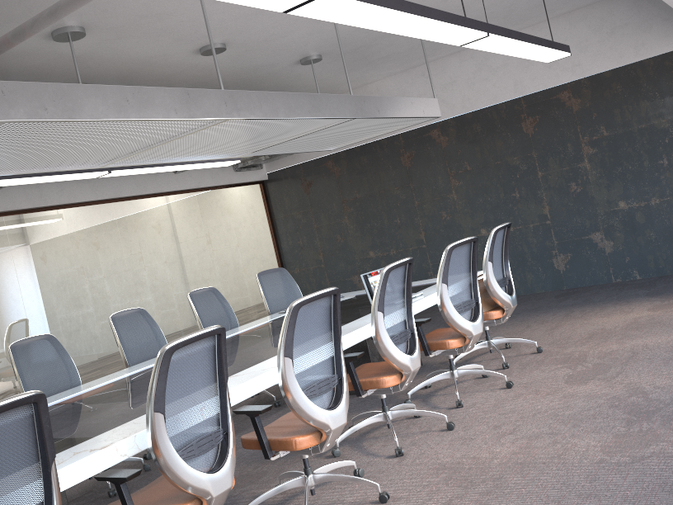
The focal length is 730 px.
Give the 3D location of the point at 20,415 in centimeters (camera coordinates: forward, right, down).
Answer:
(247, -108, 56)

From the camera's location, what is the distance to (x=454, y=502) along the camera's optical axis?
3.69 m

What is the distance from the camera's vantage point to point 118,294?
9.12 meters

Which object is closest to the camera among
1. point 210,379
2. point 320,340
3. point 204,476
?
point 204,476

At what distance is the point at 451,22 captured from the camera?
4.32 meters

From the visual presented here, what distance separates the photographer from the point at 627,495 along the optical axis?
132 inches

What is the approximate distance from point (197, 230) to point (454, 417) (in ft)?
20.5

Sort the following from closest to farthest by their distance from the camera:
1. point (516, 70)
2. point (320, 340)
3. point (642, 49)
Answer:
point (320, 340)
point (642, 49)
point (516, 70)

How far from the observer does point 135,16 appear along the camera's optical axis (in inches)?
214

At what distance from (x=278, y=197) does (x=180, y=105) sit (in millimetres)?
7463

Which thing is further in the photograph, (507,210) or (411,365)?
(507,210)

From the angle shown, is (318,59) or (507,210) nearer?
(318,59)

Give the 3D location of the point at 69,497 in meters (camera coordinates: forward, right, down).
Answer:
(5.20, -1.91, 1.75)

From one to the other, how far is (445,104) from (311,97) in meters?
4.89

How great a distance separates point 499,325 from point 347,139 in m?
2.62

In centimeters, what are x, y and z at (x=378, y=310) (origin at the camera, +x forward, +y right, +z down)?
(458, 26, 36)

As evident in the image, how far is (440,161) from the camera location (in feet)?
33.5

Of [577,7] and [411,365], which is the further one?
[577,7]

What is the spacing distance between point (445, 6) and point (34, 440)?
6.08 meters

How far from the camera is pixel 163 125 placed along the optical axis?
4467 mm

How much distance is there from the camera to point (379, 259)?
1096 centimetres

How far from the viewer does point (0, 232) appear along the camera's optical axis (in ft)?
26.0

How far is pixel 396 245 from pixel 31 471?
8481mm
